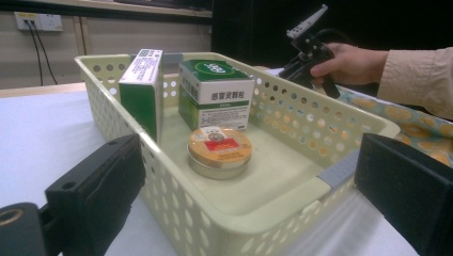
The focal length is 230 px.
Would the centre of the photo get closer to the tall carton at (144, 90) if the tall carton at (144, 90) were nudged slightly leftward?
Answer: no
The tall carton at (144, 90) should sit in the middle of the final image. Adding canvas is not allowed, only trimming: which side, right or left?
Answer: right
